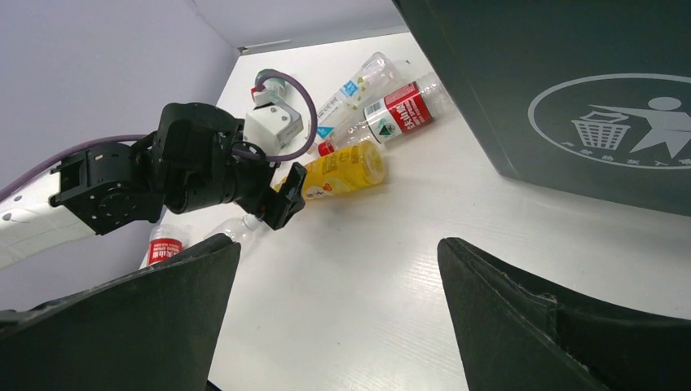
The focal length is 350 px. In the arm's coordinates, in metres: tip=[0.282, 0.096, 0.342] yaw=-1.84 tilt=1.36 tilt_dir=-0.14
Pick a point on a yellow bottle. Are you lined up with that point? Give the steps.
Yellow bottle: at (349, 170)
Going straight down, the gripper lands at: (486, 317)
Gap right in the image ~ -0.149 m
Gap up in the image ~ 0.208 m
Image right, in the arm's axes = (cos(yaw), sin(yaw)) = (cos(-1.84), sin(-1.84)) = (-0.266, -0.964)
Image up, in the arm's axes = (-sin(yaw), cos(yaw)) = (0.964, -0.266)
Move = gap right * image right + gap up * image up = -0.149 * (-0.266, -0.964) + 0.208 * (0.964, -0.266) = (0.240, 0.088) m
Goal = tip + move = (0.282, 0.096) + (0.240, 0.088) = (0.522, 0.184) m
Length of the move = sqrt(0.240**2 + 0.088**2) = 0.256 m
Lined up (within 0.02 m)? 0.256 >= 0.02, so no
